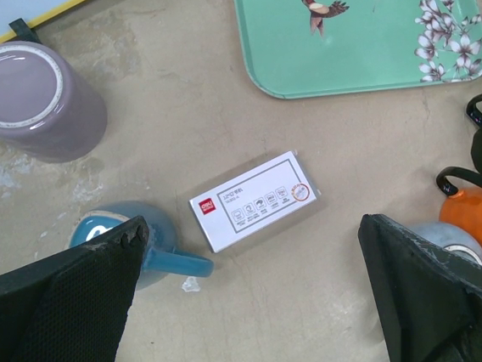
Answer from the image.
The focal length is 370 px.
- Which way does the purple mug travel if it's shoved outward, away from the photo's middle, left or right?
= left
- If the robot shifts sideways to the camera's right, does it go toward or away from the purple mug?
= away from
